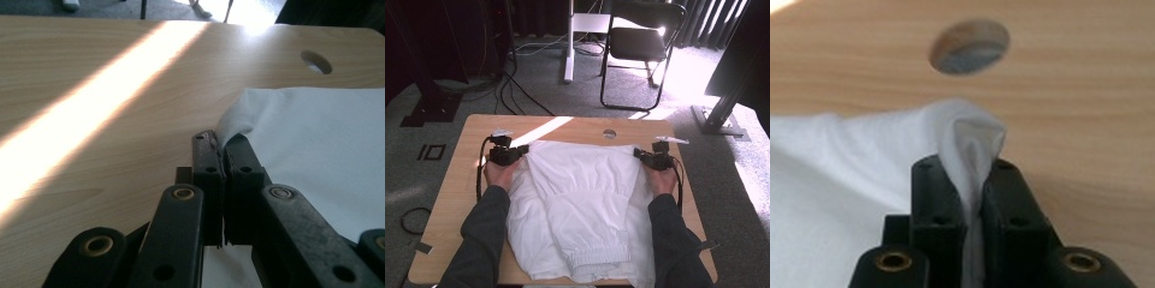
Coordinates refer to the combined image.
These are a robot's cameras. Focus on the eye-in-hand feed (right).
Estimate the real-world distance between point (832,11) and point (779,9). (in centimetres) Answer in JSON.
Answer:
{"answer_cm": 5.6}
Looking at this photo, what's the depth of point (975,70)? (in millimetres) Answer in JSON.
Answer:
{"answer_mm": 260}
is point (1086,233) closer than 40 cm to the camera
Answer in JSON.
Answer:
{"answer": true}
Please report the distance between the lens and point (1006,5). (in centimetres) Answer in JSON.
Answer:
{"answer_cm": 29.0}
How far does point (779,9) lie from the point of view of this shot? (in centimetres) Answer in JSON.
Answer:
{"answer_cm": 35.6}
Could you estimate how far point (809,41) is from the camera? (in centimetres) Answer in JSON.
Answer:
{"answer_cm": 31.6}
